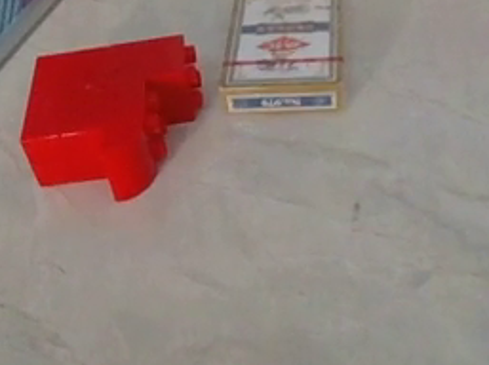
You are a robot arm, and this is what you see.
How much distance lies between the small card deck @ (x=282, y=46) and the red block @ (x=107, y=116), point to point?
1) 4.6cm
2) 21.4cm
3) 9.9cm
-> 3)
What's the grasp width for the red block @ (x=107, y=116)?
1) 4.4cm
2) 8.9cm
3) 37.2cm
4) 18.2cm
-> 2)
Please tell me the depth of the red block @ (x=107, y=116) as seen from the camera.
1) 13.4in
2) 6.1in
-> 1)
